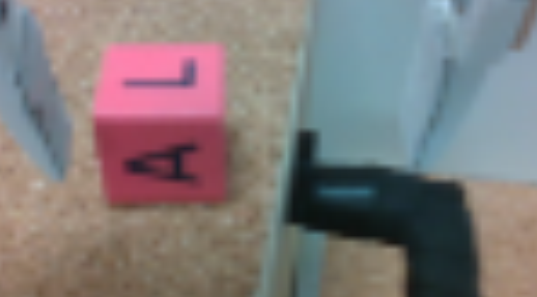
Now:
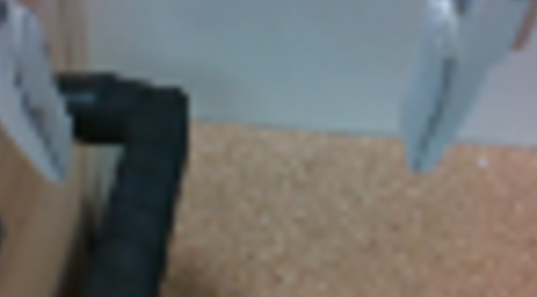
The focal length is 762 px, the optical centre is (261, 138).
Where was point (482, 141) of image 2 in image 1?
out of view
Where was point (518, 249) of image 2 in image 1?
out of view
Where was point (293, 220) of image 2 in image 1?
[519, 290]
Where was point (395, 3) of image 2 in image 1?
out of view
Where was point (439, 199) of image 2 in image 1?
out of view
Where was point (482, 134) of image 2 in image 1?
out of view
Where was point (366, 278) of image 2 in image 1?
out of view
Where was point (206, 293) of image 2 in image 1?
out of view
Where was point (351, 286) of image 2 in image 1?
out of view
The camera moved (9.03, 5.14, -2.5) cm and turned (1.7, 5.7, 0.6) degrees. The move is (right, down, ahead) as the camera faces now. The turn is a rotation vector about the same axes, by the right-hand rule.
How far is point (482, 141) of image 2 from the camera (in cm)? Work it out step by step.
Same point in image 1: out of view, so can't triangulate
Depth ≈ 58.2 cm
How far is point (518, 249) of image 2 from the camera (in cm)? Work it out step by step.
Same point in image 1: out of view, so can't triangulate
Depth ≈ 50.5 cm
